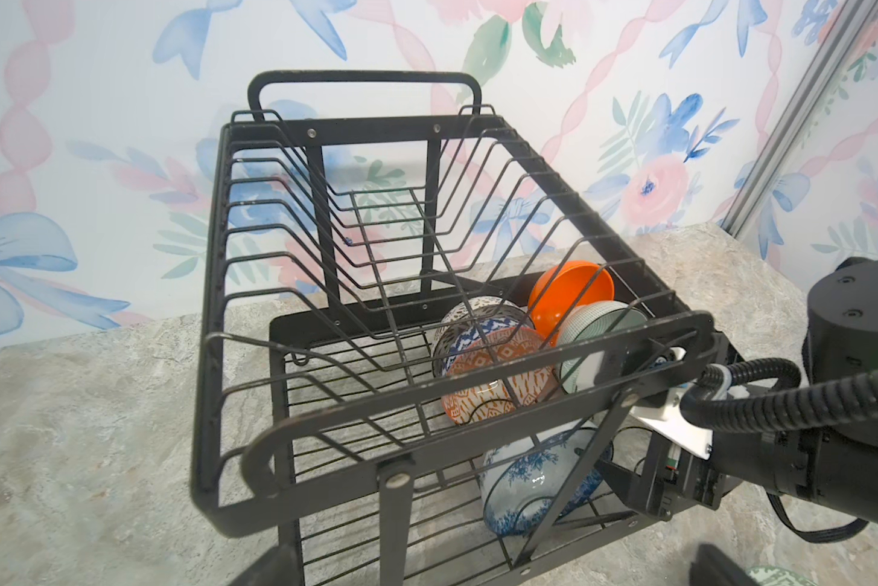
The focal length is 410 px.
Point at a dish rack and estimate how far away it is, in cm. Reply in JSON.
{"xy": [335, 272], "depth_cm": 39.0}
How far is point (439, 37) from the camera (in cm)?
41.9
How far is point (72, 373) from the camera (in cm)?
40.8
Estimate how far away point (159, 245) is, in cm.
43.1
